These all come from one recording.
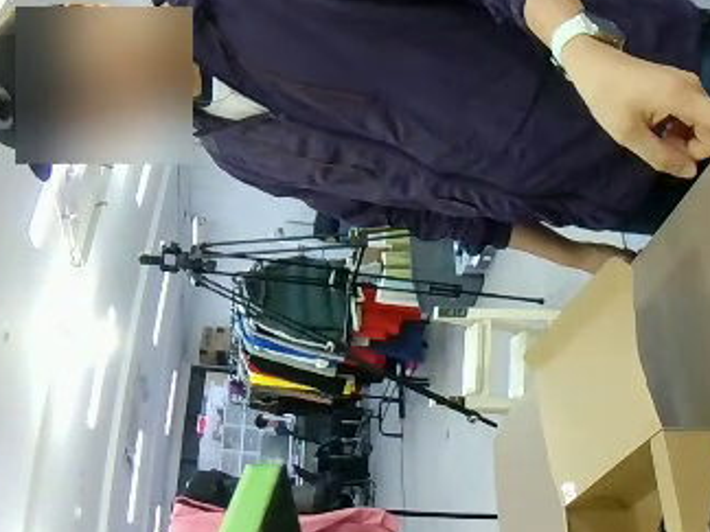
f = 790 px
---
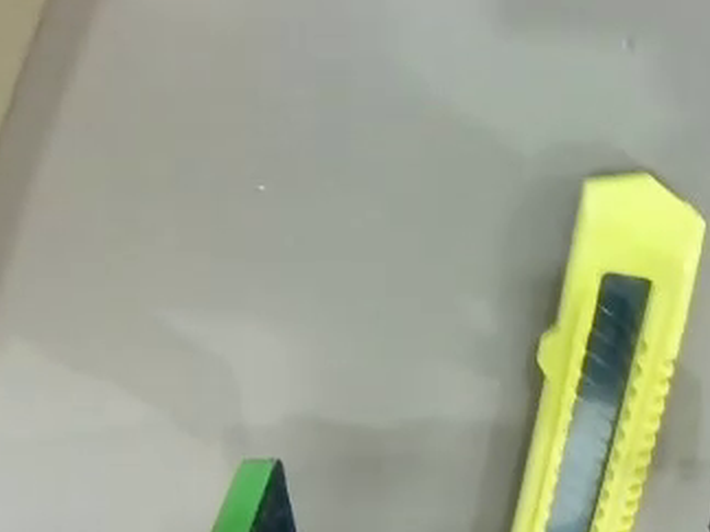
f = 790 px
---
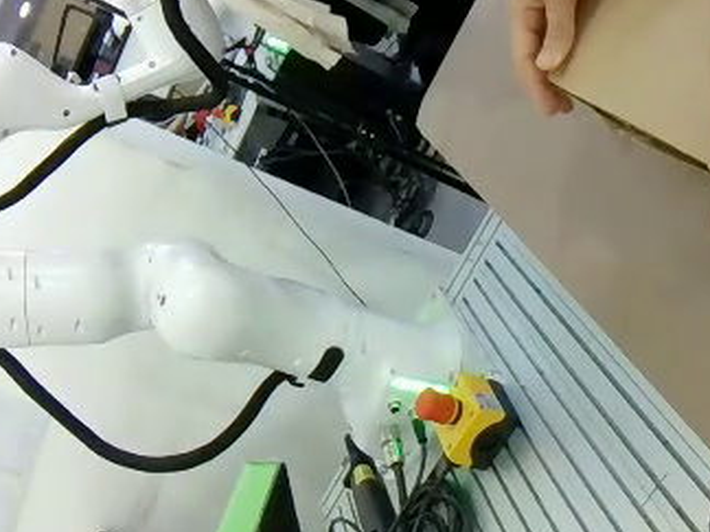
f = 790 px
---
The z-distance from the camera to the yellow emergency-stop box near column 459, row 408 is eighty-six centimetres.
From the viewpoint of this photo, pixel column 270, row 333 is eighty-six centimetres away.
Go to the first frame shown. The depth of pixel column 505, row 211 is ninety-nine centimetres.
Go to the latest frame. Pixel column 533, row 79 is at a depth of sixty centimetres.
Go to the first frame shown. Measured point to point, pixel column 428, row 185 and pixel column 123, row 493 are five hundred thirty-one centimetres apart.
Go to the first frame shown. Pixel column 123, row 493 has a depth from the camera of five hundred sixty-one centimetres.
